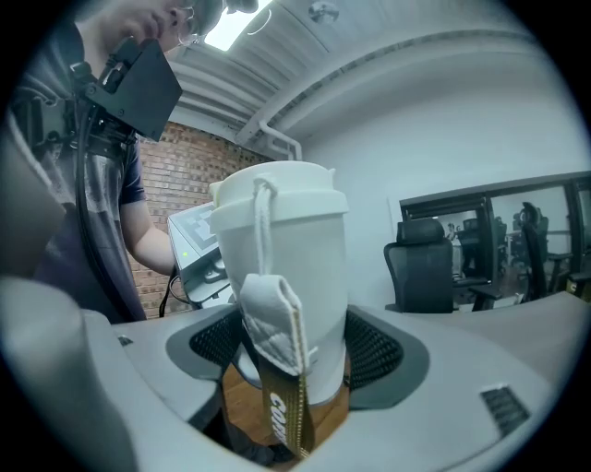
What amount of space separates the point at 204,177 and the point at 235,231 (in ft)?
4.86

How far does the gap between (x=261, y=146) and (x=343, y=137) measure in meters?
1.01

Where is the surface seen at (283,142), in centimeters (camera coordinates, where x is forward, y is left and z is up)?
(149.6, 15.6, 111.4)

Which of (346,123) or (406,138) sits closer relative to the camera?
(406,138)

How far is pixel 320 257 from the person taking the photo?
0.06 metres

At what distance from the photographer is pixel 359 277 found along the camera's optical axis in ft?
4.20

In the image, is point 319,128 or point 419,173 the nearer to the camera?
point 419,173

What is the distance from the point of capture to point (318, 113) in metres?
1.34

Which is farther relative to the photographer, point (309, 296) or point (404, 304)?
point (404, 304)

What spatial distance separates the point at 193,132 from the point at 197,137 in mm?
78

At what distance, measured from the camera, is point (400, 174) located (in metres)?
1.02

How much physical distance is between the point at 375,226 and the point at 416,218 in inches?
18.44

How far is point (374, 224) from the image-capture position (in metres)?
1.20

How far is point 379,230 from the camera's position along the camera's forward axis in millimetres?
1167

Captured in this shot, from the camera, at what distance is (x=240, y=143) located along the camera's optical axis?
1433 mm

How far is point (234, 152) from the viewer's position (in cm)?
140.0

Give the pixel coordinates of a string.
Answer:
(273, 323)

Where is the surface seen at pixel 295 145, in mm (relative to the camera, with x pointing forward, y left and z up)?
(1463, -1, 1047)
